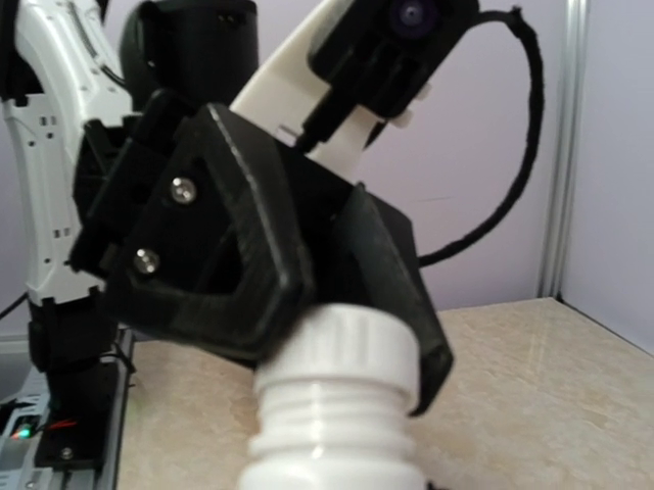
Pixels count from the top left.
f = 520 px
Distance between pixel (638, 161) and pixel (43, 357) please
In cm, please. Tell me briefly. As the crow flies, pixel (638, 161) to pixel (43, 357) is 83.1 centimetres.
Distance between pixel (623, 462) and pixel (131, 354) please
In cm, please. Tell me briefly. As the crow flies, pixel (623, 462) to pixel (131, 354) is 60.9 centimetres.
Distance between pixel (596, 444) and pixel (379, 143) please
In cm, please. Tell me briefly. As the crow flies, pixel (596, 444) to pixel (379, 143) is 50.7 centimetres.
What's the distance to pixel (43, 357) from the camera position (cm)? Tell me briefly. From the viewpoint of this photo, pixel (43, 357) is 46.9 centimetres away.
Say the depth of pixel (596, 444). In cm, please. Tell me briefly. Pixel (596, 444) has a depth from the camera of 49.1 centimetres.
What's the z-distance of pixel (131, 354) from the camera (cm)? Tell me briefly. Relative to the camera, pixel (131, 354) sits at a depth of 67.8 centimetres.
